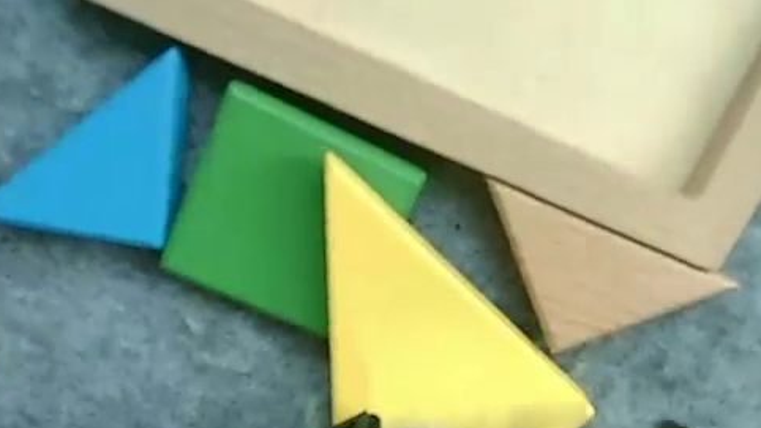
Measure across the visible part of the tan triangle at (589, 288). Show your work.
Real span ≈ 2.2 cm
Edge pixels: (566, 347), (613, 233)
Apparent span = √((613 - 566)² + (347 - 233)²) = 123 px
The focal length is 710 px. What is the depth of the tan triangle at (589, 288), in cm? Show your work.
Depth = focal length · real span / apparent span = 710 · 2.2 / 123 = 12.7 cm
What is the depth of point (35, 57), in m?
0.123
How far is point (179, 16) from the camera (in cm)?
11.2
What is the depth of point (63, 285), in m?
0.135
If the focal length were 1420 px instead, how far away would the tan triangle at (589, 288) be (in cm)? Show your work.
Depth = focal length · real span / apparent span = 1420 · 2.2 / 123 = 25.4 cm
